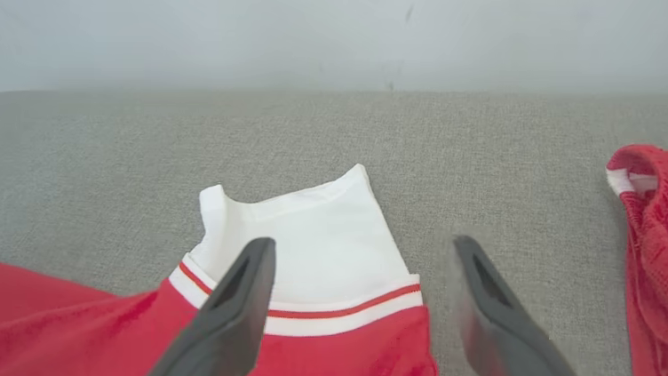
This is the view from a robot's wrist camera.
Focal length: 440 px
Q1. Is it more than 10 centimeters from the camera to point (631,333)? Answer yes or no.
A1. yes

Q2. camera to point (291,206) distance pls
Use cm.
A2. 29.1 centimeters

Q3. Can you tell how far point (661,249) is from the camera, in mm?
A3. 180 millimeters

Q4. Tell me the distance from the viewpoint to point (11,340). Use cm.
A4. 26.5 centimeters

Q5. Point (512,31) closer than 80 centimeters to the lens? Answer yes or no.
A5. yes

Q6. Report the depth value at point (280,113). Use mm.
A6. 390 millimeters

